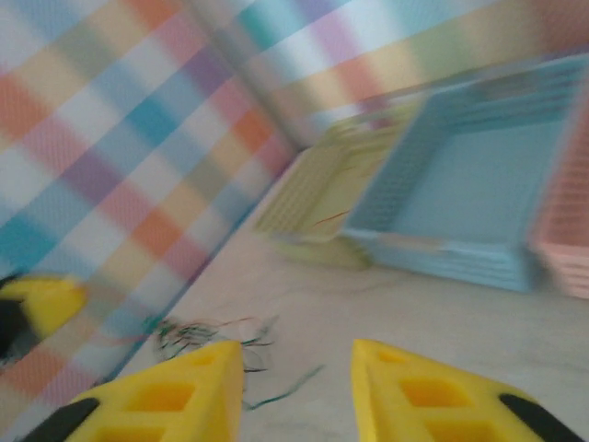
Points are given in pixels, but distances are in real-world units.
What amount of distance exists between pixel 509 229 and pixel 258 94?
2.257 ft

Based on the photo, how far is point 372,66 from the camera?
0.650m

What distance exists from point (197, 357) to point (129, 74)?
0.815 meters

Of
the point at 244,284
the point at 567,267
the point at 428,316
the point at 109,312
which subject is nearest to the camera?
the point at 567,267

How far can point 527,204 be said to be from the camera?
0.412m

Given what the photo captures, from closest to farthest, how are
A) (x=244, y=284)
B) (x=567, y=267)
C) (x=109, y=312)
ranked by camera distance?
(x=567, y=267), (x=244, y=284), (x=109, y=312)

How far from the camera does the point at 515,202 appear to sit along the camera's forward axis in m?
0.424

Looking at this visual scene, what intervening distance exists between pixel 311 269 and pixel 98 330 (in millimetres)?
493

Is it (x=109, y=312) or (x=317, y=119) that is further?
(x=317, y=119)

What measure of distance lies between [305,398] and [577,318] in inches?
11.22

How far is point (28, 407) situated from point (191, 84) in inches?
29.34

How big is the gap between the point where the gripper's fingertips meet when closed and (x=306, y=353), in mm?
399

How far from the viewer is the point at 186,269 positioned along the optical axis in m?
0.857

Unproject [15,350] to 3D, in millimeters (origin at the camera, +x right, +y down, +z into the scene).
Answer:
(-220, 103, 287)

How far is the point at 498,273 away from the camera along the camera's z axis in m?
0.343

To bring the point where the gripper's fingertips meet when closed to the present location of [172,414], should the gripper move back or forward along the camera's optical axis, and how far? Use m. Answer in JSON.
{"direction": "back", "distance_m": 0.033}

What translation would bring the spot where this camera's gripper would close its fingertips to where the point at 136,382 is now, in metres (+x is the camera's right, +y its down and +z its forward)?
(-0.031, -0.004, -0.023)

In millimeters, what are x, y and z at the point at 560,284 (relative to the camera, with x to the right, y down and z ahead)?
(254, 59, 337)

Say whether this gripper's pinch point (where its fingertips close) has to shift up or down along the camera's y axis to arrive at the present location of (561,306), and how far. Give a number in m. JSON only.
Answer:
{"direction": "down", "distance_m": 0.041}

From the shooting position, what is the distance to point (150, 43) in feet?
2.530

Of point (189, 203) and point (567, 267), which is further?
point (189, 203)

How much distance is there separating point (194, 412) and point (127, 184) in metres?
0.787

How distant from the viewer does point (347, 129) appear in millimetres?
705

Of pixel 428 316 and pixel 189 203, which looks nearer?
pixel 428 316

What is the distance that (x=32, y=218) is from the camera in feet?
2.210

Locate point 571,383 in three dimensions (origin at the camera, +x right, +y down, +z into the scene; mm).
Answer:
(222, 127, 283)

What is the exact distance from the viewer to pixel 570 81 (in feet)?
1.412
